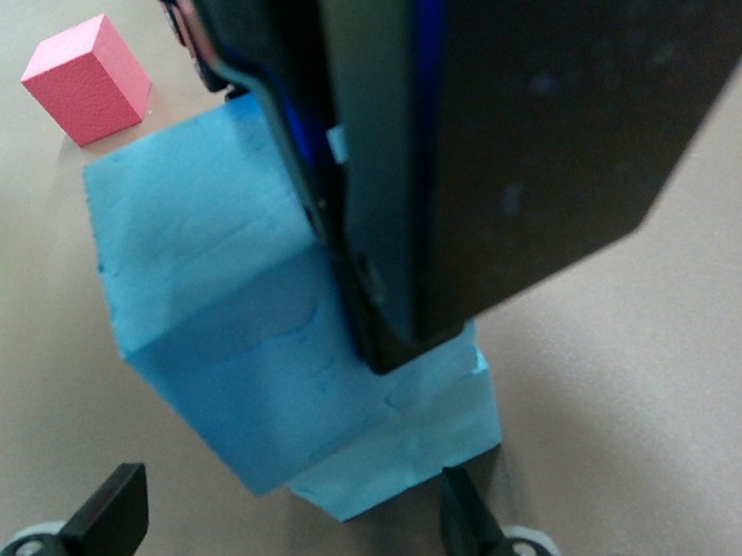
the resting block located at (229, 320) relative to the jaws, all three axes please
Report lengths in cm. For the tool tip to get to the resting block located at (229, 320), move it 0.7 centimetres to the left, 6.5 centimetres up and 7.3 centimetres back.
